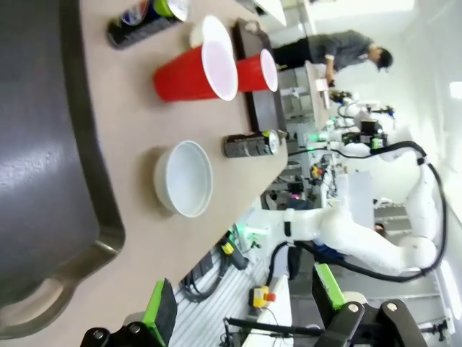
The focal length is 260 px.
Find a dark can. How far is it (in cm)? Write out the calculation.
Location: (257, 144)
Edge pixels: (223, 146), (279, 142)
Apparent size = √((279 − 223)² + (146 − 142)²) = 56 px
Physical size ≈ 12.3 cm
Depth = focal length × physical size / apparent size = 260 × 12.3 / 56 = 57.1 cm
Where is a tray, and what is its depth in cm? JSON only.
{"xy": [61, 228], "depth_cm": 24.8}
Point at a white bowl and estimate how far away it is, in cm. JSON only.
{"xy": [183, 177], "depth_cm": 44.1}
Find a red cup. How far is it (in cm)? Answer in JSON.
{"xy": [201, 74], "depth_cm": 33.0}
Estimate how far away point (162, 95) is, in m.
0.396
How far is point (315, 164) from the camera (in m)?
2.415
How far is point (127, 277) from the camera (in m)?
0.341
